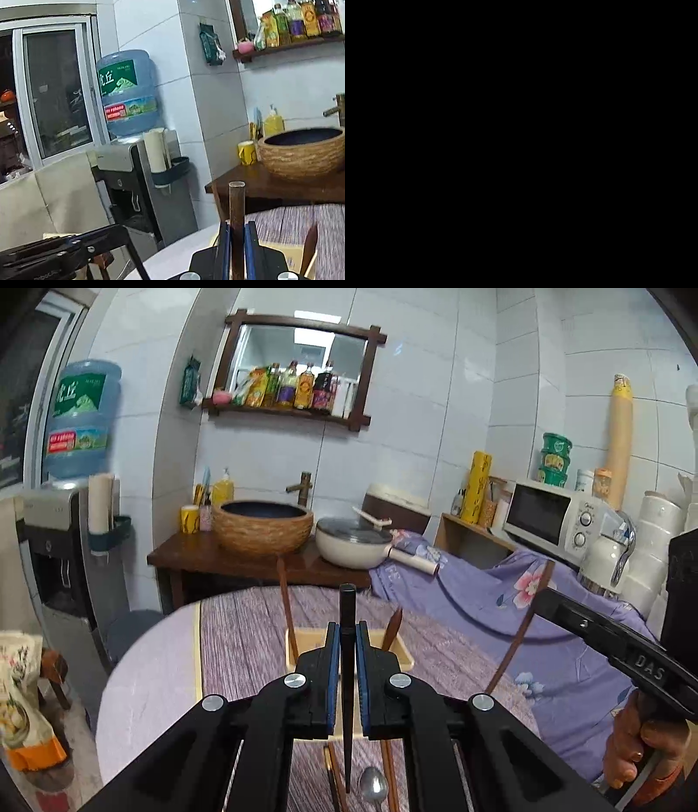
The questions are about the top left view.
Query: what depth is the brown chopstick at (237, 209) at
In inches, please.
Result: Approximately 4.5 inches.
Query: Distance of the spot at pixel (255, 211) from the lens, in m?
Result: Roughly 1.087 metres from the viewpoint.
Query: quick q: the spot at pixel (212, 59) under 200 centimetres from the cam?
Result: Yes
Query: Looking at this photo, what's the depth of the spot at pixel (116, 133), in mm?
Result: 1197 millimetres or so.
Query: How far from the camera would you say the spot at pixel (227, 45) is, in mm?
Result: The spot at pixel (227, 45) sits about 1294 millimetres away.
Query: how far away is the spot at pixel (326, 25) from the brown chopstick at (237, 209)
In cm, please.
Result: I get 109.9 centimetres.
